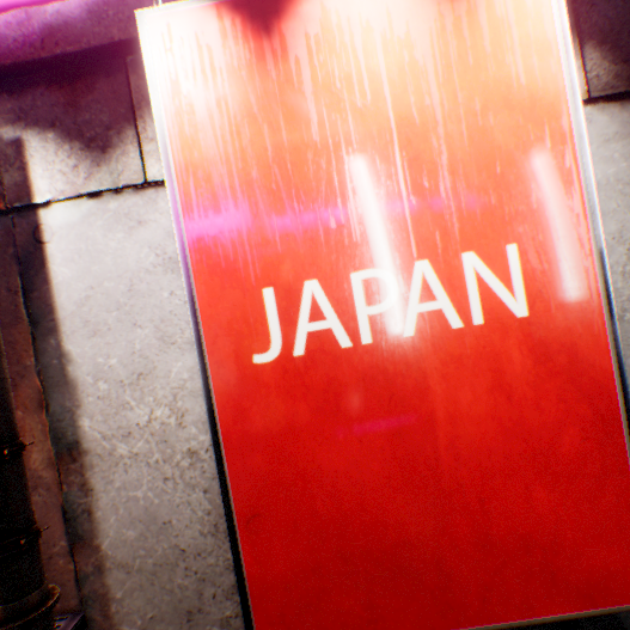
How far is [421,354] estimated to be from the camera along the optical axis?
8.09ft

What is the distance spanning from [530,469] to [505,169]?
1.93 metres

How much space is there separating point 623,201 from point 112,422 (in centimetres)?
457

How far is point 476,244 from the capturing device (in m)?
2.47

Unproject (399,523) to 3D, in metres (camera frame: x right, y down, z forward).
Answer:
(0.55, 1.36, 2.45)

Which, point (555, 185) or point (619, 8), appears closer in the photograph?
point (555, 185)

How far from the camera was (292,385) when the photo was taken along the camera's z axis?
249 cm

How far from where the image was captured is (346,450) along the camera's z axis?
8.11 feet

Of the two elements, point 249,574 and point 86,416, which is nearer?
point 249,574

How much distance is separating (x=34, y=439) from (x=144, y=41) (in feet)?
10.5

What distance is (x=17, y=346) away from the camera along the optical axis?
3.23 metres

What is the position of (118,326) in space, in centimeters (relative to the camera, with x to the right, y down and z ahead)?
(-165, 11, 322)

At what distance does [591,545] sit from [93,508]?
3.74m

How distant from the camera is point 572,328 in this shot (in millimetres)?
2438

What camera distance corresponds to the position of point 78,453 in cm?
322

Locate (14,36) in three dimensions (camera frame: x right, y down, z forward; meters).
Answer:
(-2.35, -2.18, 3.07)

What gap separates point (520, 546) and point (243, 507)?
182 cm

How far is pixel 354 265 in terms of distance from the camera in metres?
2.49

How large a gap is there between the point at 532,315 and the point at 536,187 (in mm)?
814

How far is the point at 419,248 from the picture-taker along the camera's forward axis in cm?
248

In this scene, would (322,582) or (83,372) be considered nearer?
(322,582)
